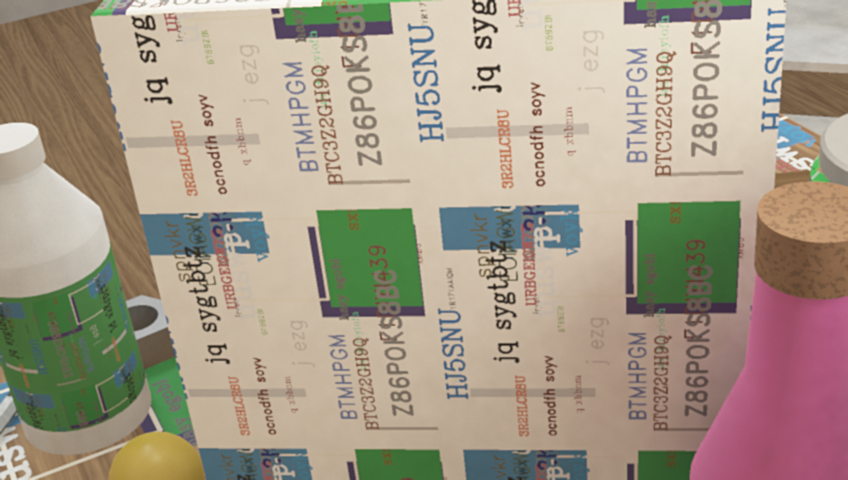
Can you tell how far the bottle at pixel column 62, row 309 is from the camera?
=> 22.7 in
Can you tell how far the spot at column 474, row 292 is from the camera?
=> 15.0 in
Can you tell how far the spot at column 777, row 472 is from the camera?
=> 13.4 in
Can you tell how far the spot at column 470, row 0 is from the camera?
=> 13.0 in
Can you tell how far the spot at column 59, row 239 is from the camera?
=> 22.3 in
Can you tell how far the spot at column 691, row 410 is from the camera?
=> 15.6 in
